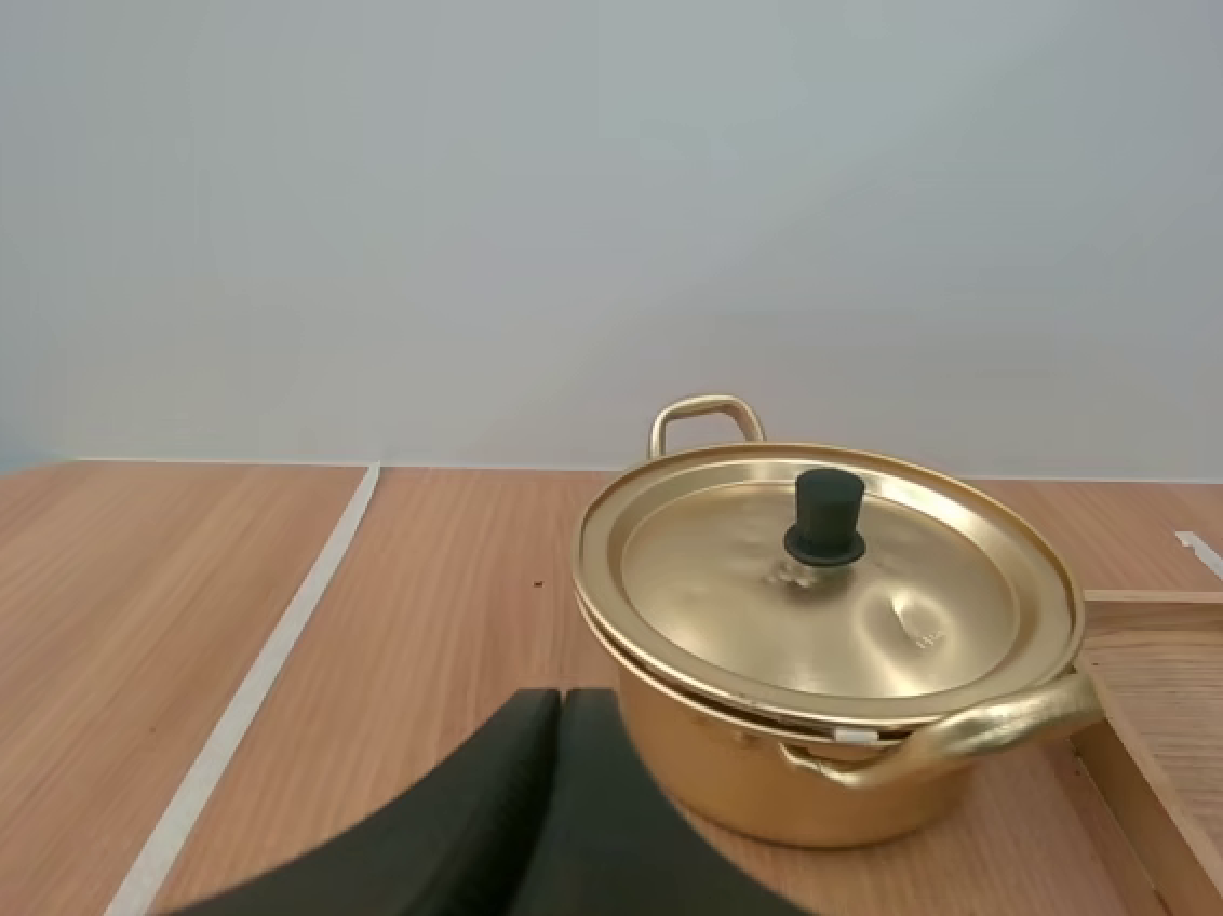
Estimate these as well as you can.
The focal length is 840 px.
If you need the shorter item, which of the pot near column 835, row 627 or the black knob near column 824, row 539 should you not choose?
The pot
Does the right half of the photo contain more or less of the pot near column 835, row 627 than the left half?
More
